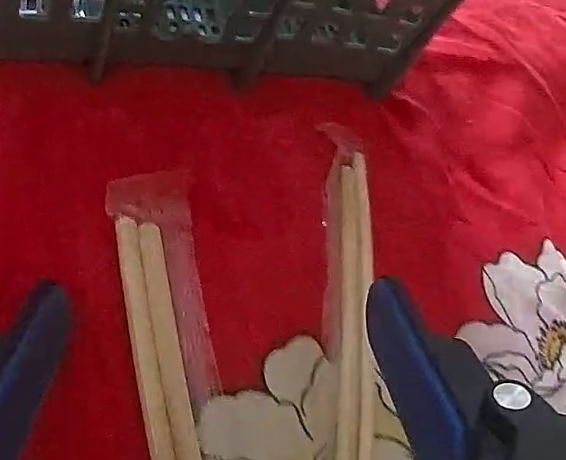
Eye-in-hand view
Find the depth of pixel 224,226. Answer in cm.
I'd estimate 14 centimeters.
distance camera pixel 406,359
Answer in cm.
It's about 10 centimeters away.
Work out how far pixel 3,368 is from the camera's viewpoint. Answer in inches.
About 3 inches from the camera.
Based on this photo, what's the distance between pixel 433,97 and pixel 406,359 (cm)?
About 14 centimeters, straight-line.
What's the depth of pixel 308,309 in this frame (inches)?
6 inches or so.
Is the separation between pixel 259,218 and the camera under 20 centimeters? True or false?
true
